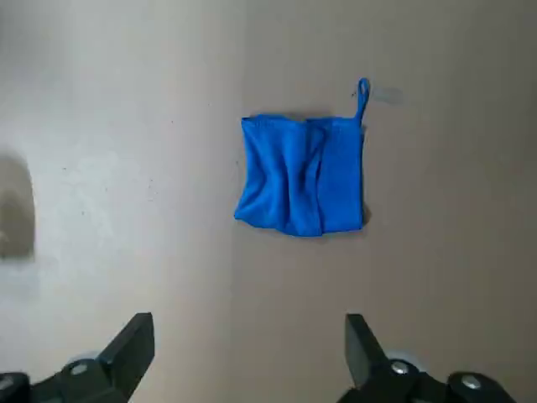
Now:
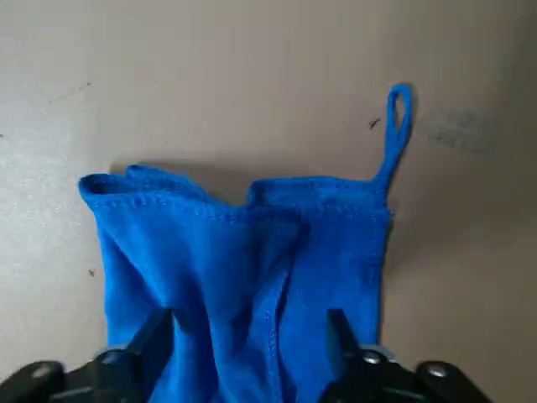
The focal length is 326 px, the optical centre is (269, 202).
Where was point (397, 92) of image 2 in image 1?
[361, 81]
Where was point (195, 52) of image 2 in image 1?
[284, 69]
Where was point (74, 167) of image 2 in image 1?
[234, 116]
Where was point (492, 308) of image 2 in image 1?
[414, 177]
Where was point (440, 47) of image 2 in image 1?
[377, 63]
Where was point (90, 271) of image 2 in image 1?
[236, 161]
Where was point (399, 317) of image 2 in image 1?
[371, 182]
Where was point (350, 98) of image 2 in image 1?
[343, 84]
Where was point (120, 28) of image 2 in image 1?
[256, 62]
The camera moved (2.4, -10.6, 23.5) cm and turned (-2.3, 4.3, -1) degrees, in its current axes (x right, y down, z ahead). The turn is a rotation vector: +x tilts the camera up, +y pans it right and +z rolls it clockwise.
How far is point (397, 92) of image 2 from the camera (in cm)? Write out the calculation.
In image 1: (361, 81)
Lens distortion: small
Corrected for the turn = (361, 81) rotated by (2.3, -4.3, 1) degrees = (338, 70)
Parallax in x = 338 - 397 = -59 px
Pixels from centre = 338 - 269 = 69 px
Depth = (focal length × move right - pixels from centre × move ahead) / parallax = (326 × 2.4 - 69 × 23.5) / (-59) = (782.4 - 1621.5) / (-59) = -839.1 / (-59) = 14.2 cm
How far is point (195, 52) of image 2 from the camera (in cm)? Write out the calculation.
In image 1: (284, 69)
Lens distortion: small
Corrected for the turn = (284, 69) rotated by (2.3, -4.3, 1) degrees = (262, 54)
Parallax in x = 262 - 195 = 67 px
Pixels from centre = 262 - 269 = -7 px
Depth = (focal length × move right - pixels from centre × move ahead) / parallax = (326 × 2.4 - (-7) × 23.5) / 67 = (782.4 - (-164.5)) / 67 = 946.9 / 67 = 14.1 cm
